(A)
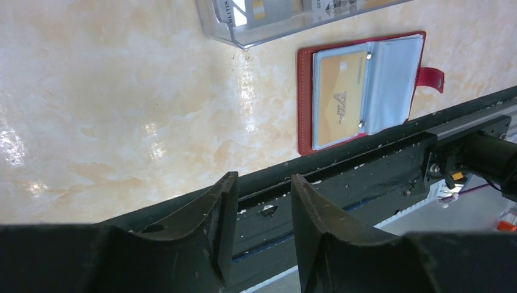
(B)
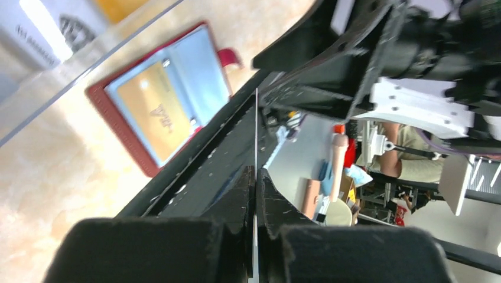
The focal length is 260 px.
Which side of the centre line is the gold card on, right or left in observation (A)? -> right
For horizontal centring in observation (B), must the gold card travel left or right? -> right
